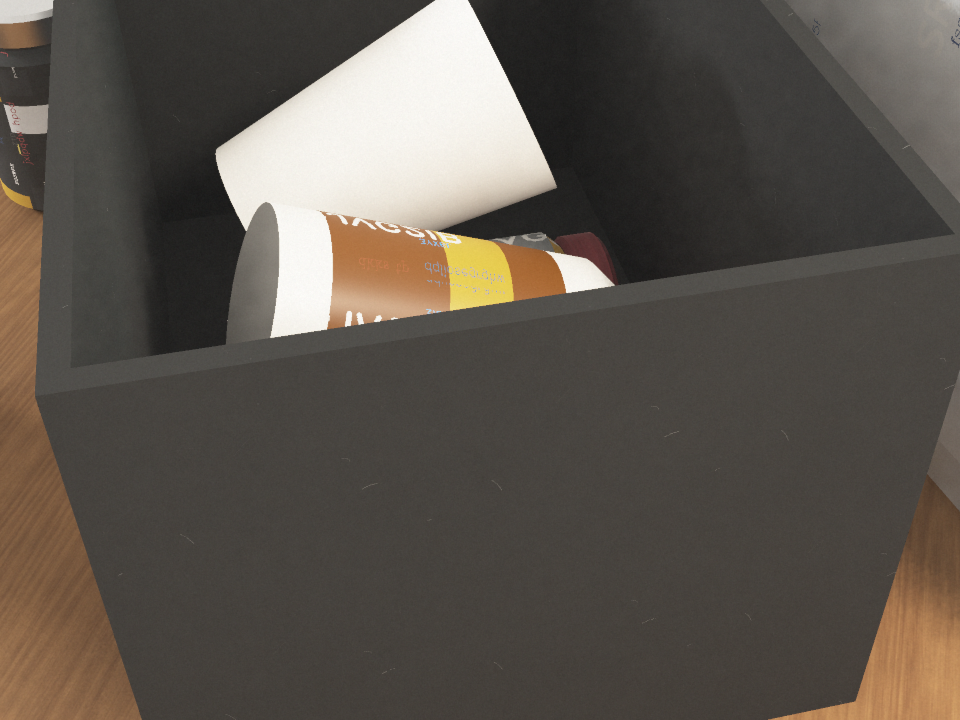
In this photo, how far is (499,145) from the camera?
1.323 feet

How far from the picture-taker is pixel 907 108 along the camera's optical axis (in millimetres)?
418

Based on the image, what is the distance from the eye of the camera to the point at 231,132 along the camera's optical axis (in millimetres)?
552

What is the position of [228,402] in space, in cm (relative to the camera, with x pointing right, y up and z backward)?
(-5.0, -0.8, -25.9)

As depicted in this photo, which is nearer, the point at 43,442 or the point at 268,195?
the point at 268,195

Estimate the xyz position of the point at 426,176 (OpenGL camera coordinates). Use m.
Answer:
(-0.017, 0.057, -0.407)

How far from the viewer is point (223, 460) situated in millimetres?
270

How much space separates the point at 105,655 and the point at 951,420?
0.286 m

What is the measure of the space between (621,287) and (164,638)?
0.134 meters

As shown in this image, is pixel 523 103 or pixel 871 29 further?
pixel 523 103

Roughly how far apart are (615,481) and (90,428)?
4.63 inches

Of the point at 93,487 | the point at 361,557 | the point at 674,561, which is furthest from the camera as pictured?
the point at 674,561

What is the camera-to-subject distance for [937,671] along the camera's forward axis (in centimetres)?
39.9

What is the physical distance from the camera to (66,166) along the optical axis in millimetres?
306

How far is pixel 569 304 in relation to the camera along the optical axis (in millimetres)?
266

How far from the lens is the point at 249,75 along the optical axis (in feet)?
1.761

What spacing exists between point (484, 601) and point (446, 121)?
15.5cm
